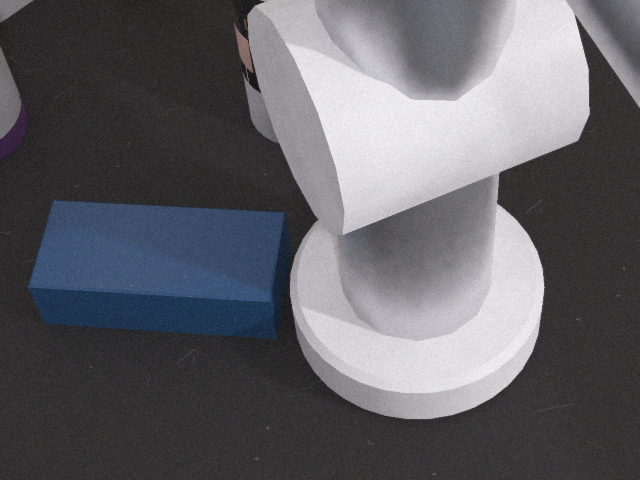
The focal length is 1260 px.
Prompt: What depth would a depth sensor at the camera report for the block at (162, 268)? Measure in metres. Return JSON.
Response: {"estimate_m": 0.638}

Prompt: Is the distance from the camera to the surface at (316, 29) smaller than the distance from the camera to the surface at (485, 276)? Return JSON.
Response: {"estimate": true}

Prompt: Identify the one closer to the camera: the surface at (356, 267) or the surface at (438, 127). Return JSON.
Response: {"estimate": "surface at (438, 127)"}

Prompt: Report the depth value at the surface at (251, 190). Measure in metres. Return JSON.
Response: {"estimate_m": 0.711}

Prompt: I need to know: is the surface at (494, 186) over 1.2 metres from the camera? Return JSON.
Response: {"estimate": false}

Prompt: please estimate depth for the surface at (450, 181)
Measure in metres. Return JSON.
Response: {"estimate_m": 0.491}

